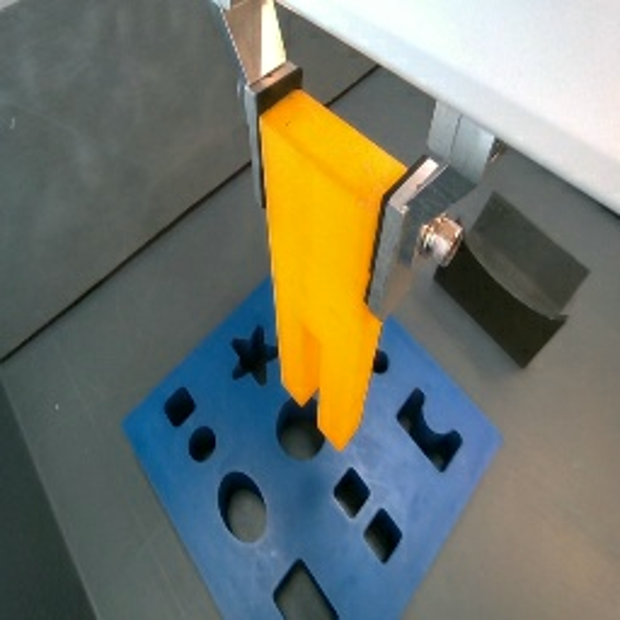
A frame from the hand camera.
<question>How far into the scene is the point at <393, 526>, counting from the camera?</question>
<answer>29.1 centimeters</answer>
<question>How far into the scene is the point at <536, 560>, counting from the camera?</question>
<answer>31.9 centimeters</answer>
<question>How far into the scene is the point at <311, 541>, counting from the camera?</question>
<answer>28.0 centimeters</answer>
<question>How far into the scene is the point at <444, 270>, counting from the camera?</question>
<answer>41.4 centimeters</answer>
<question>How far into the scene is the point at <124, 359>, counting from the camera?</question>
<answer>39.0 centimeters</answer>
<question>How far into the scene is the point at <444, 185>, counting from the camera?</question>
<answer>10.2 centimeters</answer>
